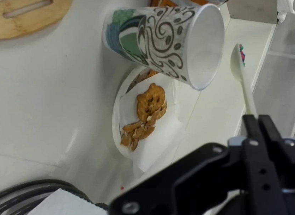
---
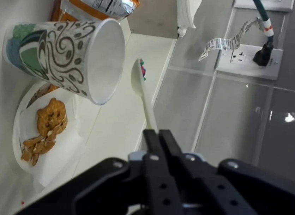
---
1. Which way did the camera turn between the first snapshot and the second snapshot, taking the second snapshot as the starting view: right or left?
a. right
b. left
b. left
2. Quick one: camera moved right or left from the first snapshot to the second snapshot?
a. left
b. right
b. right
